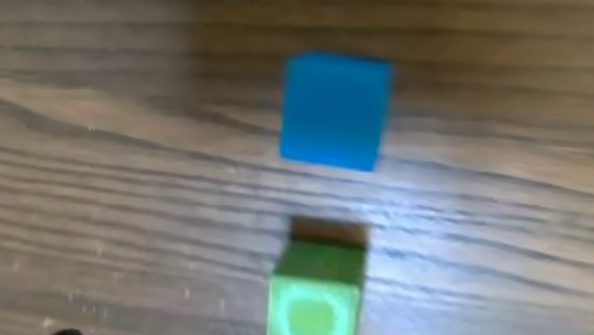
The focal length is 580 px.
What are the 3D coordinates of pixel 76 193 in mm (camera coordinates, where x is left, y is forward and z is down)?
(72, 200, 9)

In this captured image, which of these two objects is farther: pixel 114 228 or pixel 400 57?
pixel 114 228

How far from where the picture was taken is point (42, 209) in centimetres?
20.4

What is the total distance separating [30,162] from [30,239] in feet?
0.091

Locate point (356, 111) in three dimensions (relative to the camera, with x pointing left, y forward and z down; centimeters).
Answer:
(-1.6, 14.7, -1.4)

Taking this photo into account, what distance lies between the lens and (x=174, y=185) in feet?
0.630

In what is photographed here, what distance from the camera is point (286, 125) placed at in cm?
15.1

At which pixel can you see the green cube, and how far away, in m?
[316, 314], 0.164 m

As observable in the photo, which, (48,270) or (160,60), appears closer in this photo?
(160,60)

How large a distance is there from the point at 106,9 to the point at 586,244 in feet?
0.540

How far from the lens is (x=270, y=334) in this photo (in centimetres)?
17.0

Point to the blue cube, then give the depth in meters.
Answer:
(335, 109), 0.148 meters

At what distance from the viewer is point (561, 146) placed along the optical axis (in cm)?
16.6

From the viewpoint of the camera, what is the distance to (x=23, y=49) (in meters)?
0.190

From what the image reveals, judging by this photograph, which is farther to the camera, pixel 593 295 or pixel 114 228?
pixel 114 228

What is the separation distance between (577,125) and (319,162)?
0.264 ft

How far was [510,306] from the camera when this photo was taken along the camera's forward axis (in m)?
0.181

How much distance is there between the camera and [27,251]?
209mm
